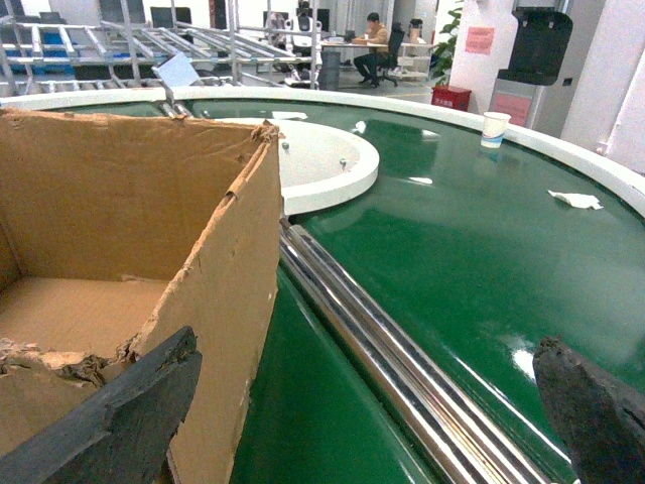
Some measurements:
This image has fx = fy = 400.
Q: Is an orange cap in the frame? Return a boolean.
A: false
